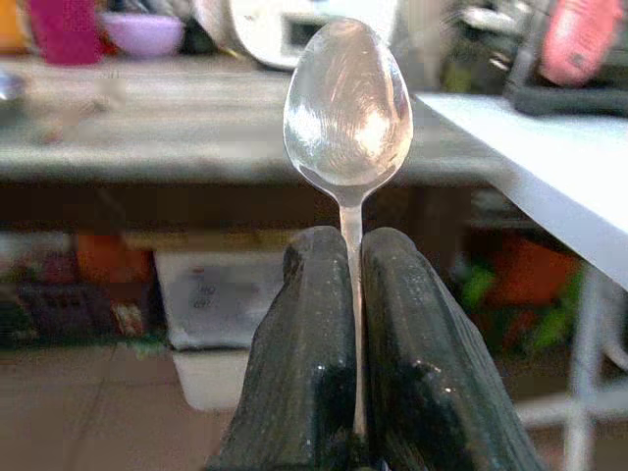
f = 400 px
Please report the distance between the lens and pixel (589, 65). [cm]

~63.0 cm

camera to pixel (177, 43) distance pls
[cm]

~77.0 cm

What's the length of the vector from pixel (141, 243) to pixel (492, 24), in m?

~0.862 m

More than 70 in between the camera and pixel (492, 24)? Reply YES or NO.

NO

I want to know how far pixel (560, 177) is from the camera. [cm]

~37.4 cm

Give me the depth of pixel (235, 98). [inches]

~20.8 in

